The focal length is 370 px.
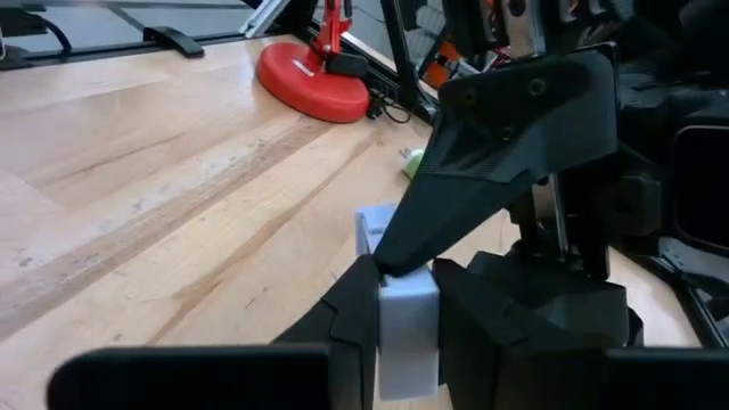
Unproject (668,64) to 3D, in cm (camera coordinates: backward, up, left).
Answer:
(-16.1, 6.4, -13.3)

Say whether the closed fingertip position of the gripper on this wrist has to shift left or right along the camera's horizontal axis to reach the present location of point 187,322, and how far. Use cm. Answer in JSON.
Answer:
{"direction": "left", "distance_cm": 10.7}

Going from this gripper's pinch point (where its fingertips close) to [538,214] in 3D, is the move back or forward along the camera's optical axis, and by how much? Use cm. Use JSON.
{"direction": "forward", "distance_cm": 3.8}

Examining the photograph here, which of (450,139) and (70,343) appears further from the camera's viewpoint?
(70,343)

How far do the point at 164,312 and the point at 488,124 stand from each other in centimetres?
18.7

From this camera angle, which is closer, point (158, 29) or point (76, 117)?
point (76, 117)

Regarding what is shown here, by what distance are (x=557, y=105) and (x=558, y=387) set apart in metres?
0.086

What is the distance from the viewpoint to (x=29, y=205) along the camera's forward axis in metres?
0.205

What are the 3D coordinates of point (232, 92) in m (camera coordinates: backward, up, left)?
(-0.389, 0.123, 0.140)

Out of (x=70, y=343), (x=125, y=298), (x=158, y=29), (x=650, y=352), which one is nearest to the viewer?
(x=650, y=352)

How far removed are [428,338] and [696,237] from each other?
0.109 metres

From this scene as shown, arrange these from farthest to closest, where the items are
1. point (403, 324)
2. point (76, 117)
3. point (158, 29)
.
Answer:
1. point (158, 29)
2. point (76, 117)
3. point (403, 324)

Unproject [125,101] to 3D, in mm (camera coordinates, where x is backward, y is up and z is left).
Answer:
(-304, 89, 199)

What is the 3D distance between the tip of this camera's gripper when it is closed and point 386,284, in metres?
0.018

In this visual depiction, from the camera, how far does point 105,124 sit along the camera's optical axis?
0.275 metres

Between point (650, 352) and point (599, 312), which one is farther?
point (599, 312)

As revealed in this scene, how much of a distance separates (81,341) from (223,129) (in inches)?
8.41

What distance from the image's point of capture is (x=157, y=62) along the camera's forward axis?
0.366 meters

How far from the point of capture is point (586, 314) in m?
0.127

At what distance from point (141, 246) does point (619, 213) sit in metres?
0.241

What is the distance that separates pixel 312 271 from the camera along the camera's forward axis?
0.870 feet

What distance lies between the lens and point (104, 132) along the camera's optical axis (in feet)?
0.883

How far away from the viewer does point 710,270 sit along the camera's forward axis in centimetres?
55.6

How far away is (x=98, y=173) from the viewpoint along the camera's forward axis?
0.794 feet

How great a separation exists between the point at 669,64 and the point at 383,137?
33.7cm

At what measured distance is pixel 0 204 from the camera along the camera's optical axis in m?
0.199

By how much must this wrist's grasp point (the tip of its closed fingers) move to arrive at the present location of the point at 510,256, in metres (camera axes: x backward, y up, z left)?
(-0.048, -0.002, -0.051)
